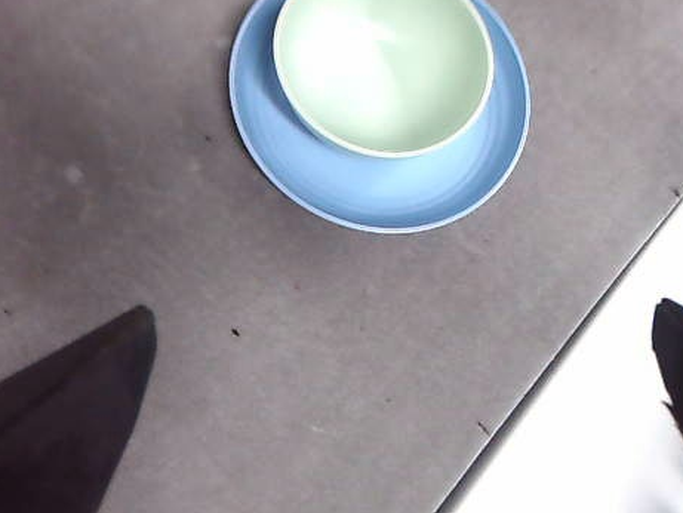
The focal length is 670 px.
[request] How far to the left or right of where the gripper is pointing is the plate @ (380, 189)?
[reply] 0.019m to the left
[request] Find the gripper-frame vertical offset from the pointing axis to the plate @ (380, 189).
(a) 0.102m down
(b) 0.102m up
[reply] a
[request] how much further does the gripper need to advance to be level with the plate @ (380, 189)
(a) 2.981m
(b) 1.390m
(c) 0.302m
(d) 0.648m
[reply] c
